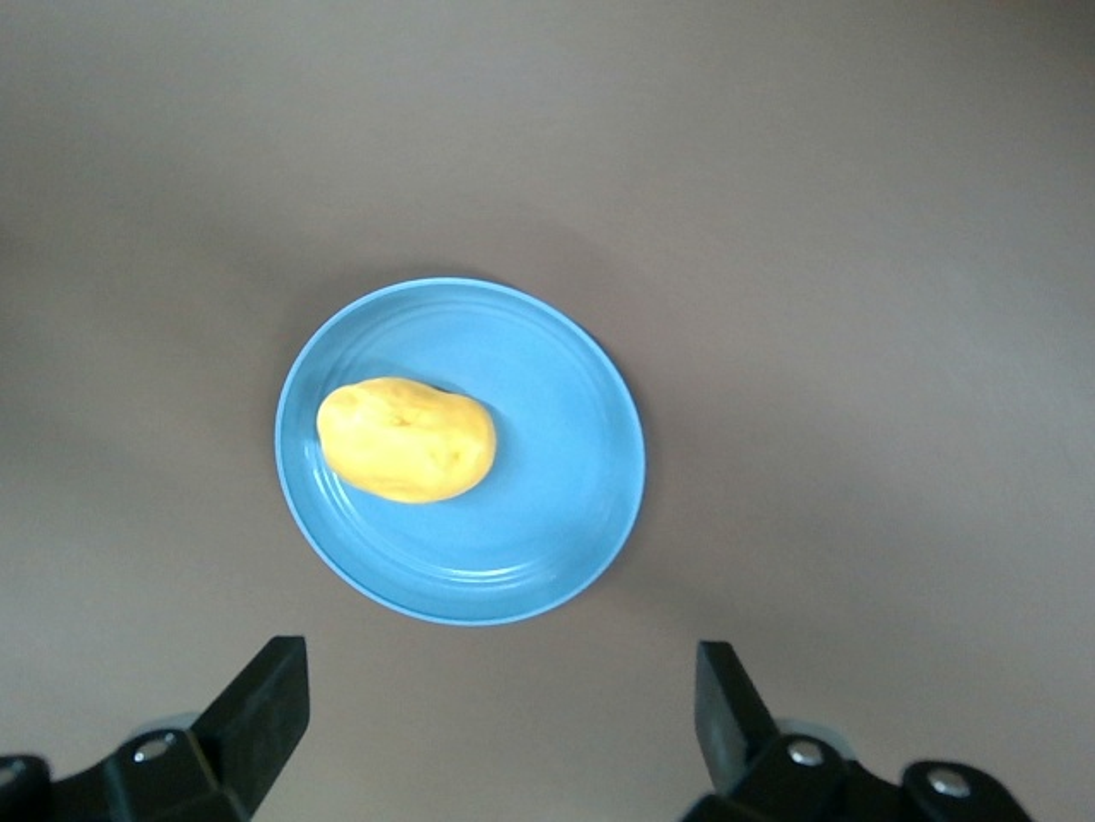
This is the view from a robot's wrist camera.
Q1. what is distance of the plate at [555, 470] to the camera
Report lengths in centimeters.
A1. About 36.5 cm from the camera.

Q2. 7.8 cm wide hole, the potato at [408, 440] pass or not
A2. Yes

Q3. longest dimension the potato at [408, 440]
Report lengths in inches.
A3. I make the potato at [408, 440] about 3.6 in.

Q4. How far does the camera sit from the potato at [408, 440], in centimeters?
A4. Looks like 31.9 cm.

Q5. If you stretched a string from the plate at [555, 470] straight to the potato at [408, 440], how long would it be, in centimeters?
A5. Looks like 8.7 cm.

